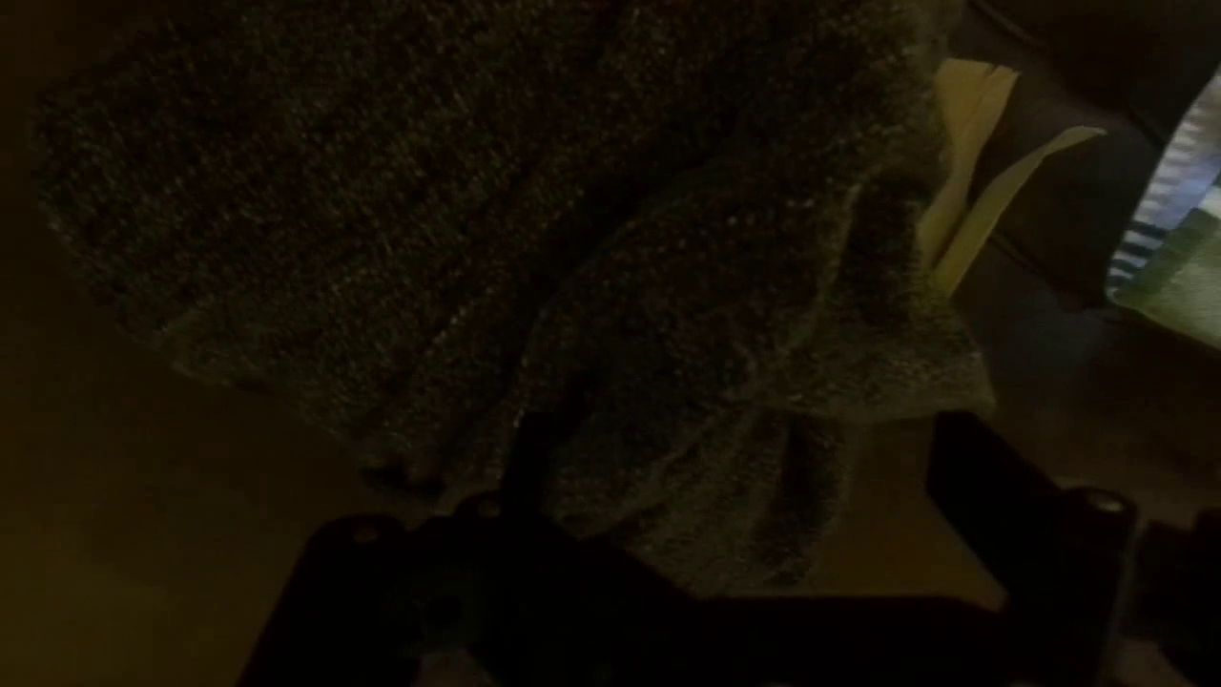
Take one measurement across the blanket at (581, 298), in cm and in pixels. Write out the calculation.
Real size ≈ 25.6 cm
Edges: (102, 298), (942, 298)
Apparent size = 942 - 102 = 840 px
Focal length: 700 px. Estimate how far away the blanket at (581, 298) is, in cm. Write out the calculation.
Distance from the camera = focal length × real size / apparent size = 700 × 25.6 / 840 = 21.3 cm
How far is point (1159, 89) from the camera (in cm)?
41.9
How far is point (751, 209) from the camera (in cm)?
19.2
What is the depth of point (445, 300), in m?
0.217
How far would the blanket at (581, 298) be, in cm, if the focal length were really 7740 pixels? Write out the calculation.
Distance from the camera = focal length × real size / apparent size = 7740 × 25.6 / 840 = 235.9 cm
